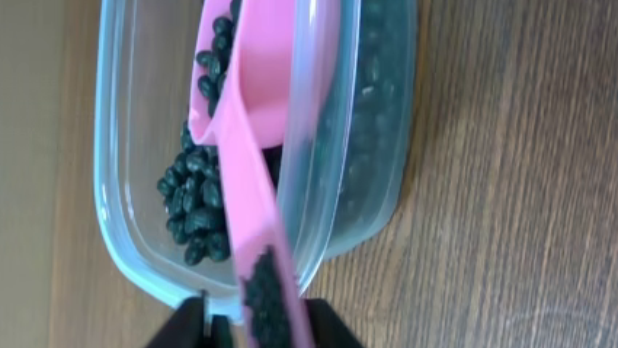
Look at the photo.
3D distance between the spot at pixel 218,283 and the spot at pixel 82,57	32.3cm.
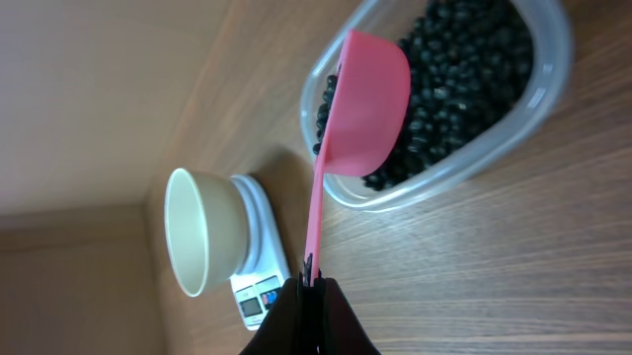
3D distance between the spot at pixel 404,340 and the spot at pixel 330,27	30.6cm.
